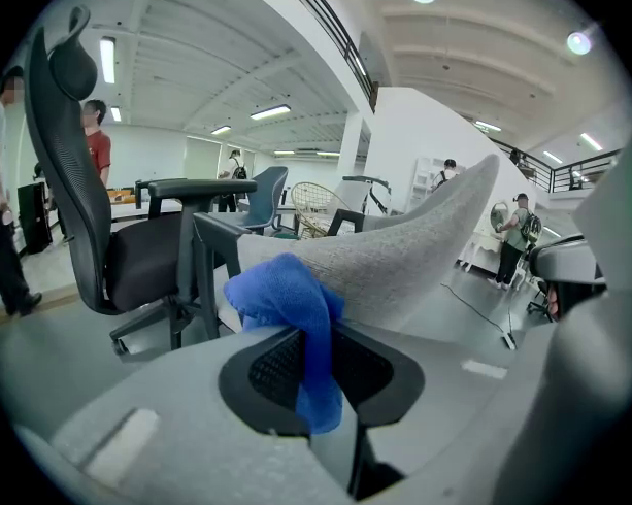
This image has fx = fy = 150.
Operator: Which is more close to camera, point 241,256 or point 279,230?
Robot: Point 241,256.
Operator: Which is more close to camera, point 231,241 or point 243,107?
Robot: Point 231,241.
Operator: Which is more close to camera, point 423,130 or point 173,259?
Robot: Point 173,259.
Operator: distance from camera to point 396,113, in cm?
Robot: About 258cm.
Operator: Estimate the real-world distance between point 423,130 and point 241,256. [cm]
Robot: About 418cm.
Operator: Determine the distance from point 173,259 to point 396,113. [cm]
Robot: About 446cm.
